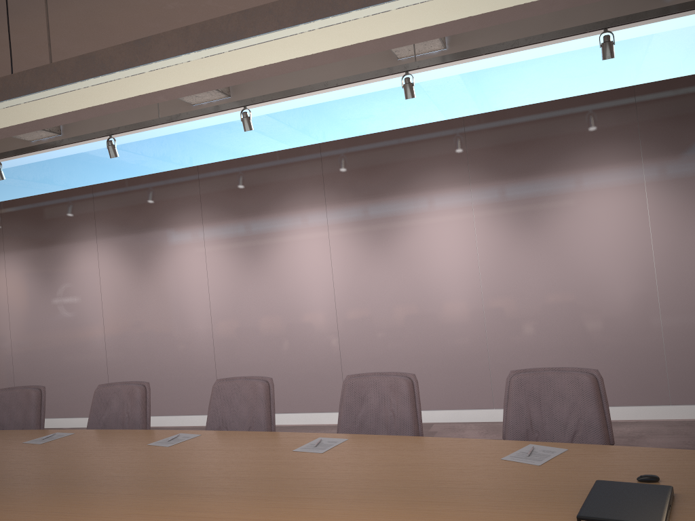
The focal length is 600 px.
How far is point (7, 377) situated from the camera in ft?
26.4

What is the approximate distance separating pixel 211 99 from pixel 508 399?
16.9ft

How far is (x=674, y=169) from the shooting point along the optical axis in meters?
5.39

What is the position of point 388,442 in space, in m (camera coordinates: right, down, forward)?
(0.19, 0.84, 2.78)

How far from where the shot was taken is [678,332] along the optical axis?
5373 mm

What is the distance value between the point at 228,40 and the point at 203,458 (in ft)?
6.10

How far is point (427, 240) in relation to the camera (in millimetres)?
6138

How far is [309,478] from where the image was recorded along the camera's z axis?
7.78 feet

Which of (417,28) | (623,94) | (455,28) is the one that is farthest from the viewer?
(623,94)

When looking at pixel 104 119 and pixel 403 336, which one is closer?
pixel 403 336

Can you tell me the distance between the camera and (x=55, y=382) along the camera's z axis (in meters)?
7.77

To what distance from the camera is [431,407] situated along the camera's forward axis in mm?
6122

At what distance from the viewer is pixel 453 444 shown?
8.68 feet

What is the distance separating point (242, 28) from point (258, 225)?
4.65 meters

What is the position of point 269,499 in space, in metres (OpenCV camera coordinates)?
(-0.28, 0.87, 2.18)

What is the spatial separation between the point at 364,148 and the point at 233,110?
1847 mm

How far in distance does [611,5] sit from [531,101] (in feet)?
3.56

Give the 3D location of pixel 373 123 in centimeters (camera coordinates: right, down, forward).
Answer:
(29, -152, 668)

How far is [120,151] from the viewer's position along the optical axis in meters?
7.83

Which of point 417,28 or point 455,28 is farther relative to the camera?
point 455,28

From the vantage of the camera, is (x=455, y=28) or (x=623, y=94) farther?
(x=623, y=94)

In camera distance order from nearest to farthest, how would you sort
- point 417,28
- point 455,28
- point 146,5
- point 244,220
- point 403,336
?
point 417,28
point 146,5
point 455,28
point 403,336
point 244,220

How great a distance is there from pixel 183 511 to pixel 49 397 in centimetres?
659
